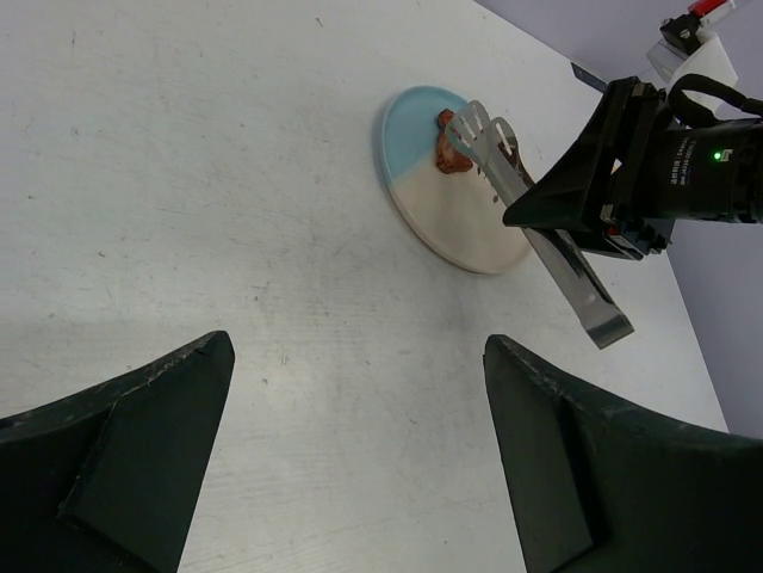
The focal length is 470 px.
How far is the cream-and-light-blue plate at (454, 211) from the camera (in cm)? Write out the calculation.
Physical span: about 19.4 cm
Opposite edges: (404, 92), (481, 272)
Apparent span = sqrt((481 - 404)^2 + (272 - 92)^2) = 196 px
Depth = focal length * physical span / apparent span = 470 * 19.4 / 196 = 46.5 cm
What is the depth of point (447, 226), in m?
0.44
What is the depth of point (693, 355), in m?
0.66
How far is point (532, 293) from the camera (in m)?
0.49
